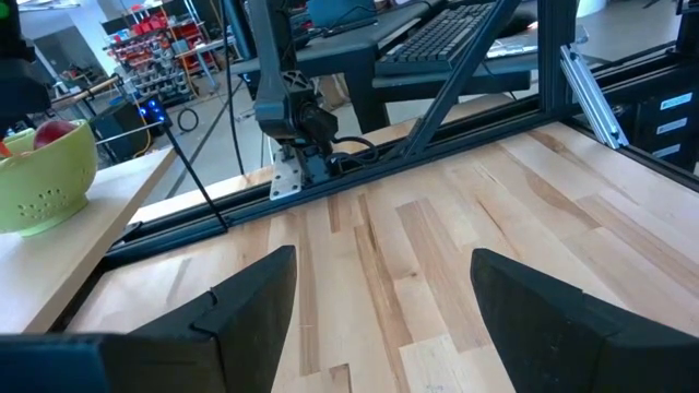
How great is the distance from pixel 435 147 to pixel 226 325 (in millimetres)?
490

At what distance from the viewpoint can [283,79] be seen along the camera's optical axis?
0.46 m

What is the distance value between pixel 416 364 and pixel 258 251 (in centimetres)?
26.4

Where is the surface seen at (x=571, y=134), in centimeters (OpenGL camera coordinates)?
(30.0, 8.9, -48.1)

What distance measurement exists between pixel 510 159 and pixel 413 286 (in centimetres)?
24.4

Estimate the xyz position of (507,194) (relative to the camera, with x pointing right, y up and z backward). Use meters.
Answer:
(0.182, 0.006, -0.416)

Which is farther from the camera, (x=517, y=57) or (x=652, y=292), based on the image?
(x=517, y=57)

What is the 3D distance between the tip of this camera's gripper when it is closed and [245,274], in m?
0.04

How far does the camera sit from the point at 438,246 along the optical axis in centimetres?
38.0

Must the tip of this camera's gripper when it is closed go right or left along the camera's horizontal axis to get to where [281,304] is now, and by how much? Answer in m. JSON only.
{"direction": "left", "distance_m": 0.028}

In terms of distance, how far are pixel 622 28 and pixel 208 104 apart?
446.5 cm

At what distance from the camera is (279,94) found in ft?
1.49

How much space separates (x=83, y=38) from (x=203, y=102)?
1.34m

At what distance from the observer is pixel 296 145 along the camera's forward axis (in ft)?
1.68

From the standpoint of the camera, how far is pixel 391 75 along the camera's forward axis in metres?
0.71

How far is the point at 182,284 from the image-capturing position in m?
0.45

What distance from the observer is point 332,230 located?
0.46 m

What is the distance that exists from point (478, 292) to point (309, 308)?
11.10 inches

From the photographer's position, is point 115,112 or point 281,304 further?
point 115,112

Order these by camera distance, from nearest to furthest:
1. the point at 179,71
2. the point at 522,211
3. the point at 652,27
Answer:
1. the point at 522,211
2. the point at 652,27
3. the point at 179,71

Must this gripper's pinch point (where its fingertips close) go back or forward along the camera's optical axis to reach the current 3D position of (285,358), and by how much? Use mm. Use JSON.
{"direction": "forward", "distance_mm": 208}

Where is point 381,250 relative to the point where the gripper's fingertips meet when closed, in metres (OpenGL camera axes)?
(0.023, -0.038, -0.291)

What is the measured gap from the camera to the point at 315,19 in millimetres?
964

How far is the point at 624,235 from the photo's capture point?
32.1 centimetres

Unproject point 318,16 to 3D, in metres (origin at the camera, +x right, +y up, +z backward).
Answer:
(-0.094, 0.500, -0.962)

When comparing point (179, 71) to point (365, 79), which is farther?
point (179, 71)

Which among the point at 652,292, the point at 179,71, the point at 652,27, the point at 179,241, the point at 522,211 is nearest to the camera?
the point at 652,292
